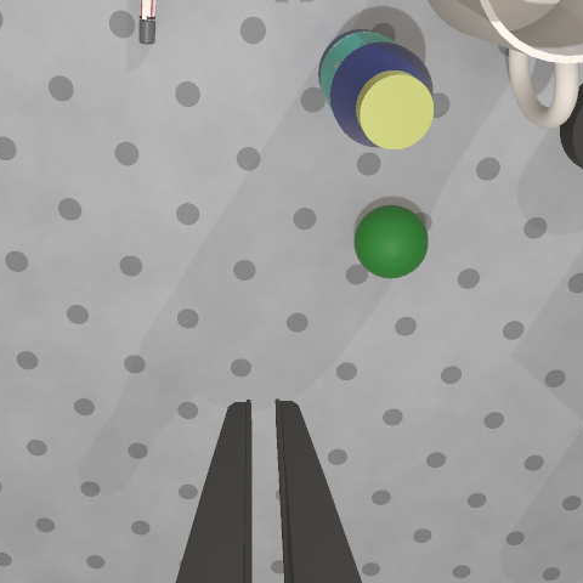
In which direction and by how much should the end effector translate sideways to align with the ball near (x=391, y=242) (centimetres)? It comes to 7.5 cm to the right.
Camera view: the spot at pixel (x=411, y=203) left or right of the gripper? Easy: right.
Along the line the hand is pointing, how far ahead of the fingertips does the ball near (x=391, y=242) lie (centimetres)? About 27.7 cm.
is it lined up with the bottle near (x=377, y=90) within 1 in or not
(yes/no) no
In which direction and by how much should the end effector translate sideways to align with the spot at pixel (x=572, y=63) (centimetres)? Should be 13.6 cm to the right.
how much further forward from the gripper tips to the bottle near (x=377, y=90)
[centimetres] 19.9 cm more.
